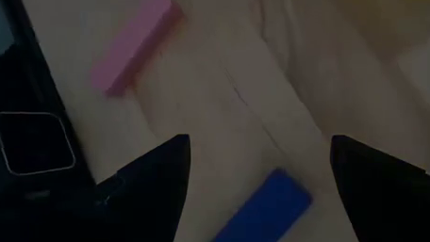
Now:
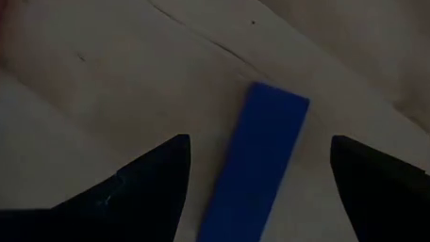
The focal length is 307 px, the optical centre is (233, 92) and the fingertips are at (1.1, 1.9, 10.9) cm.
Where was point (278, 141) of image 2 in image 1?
[273, 217]
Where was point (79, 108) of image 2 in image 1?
[162, 133]
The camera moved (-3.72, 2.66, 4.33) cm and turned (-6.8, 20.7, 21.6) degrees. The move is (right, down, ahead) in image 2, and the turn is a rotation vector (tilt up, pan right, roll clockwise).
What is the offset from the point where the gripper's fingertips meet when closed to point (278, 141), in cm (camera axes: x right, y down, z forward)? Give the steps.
In image 1: (273, 217)
Lens distortion: small
Corrected for the turn = (273, 217) rotated by (6.8, -20.7, -21.6) degrees = (199, 174)
Shift in x = 199 - 278 = -79 px
Pixels from centre = 199 - 233 = -34 px
Depth = (focal length × move right - pixels from centre × move ahead) / shift = (307 × (-3.72) - (-34) × 4.33) / (-79) = (-1142.04 - (-147.22)) / (-79) = -994.82 / (-79) = 12.6 cm
Right of the camera = (x - centre x) × depth / focal length = (278 - 233) × 12.6 / 307 = 1.8 cm
Down from the camera = (y - centre y) × depth / focal length = (141 - 92) × 12.6 / 307 = 2.0 cm
Offset = (right, down, depth) - fingertips = (1.8, 2.0, 12.6) - (1.1, 1.9, 10.9) = (0.7, 0.1, 1.7) cm
Is that point where the fingertips would close? no
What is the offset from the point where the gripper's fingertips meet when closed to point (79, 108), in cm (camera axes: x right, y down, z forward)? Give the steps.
In image 1: (162, 133)
Lens distortion: small
Corrected for the turn = (162, 133) rotated by (6.8, -20.7, -21.6) degrees = (51, 150)
Shift in y = 150 - 108 = 42 px
Pixels from centre = 150 - 92 = 58 px
Depth = (focal length × move down - pixels from centre × move ahead) / shift = (307 × 2.66 - 58 × 4.33) / 42 = (816.62 - 251.14) / 42 = 565.48 / 42 = 13.5 cm
Right of the camera = (x - centre x) × depth / focal length = (79 - 233) × 13.5 / 307 = -6.8 cm
Down from the camera = (y - centre y) × depth / focal length = (108 - 92) × 13.5 / 307 = 0.7 cm
Offset = (right, down, depth) - fingertips = (-6.8, 0.7, 13.5) - (1.1, 1.9, 10.9) = (-7.9, -1.2, 2.6) cm
Is that point where the fingertips would close? no
